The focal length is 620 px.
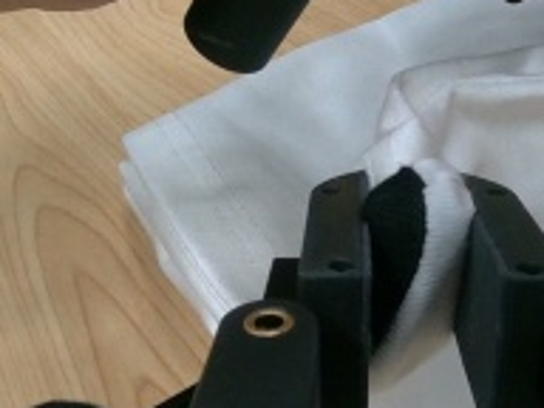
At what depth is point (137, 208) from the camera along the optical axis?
0.730ft

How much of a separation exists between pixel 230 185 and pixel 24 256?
7.7 cm

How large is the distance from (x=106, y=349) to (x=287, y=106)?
103 mm

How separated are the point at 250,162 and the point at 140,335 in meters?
0.07

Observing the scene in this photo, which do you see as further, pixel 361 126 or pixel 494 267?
pixel 361 126

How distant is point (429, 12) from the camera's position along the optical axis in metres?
0.24

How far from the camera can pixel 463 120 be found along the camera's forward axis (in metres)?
0.14

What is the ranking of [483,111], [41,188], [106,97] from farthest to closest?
[106,97] → [41,188] → [483,111]

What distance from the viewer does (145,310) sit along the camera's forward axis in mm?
194

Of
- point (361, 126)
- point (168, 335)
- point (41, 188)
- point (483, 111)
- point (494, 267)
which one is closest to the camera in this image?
point (494, 267)

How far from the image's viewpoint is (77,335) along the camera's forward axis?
195mm

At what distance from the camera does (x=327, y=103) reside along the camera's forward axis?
0.735 feet

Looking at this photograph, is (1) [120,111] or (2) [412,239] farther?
(1) [120,111]

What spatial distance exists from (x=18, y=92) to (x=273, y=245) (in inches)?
6.57

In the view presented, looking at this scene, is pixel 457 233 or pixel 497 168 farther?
pixel 497 168

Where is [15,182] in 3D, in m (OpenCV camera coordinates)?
(-0.098, -0.008, 0.251)

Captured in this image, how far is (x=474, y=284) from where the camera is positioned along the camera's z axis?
0.08 m

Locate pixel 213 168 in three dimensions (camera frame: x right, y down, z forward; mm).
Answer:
(-19, -12, 210)

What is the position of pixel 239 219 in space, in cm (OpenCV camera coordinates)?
(-1.0, 0.5, 19.7)

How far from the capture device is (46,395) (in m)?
0.18

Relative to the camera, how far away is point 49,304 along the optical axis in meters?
0.21

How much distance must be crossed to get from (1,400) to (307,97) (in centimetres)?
13.7

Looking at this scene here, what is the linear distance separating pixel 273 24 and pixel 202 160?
0.250 feet
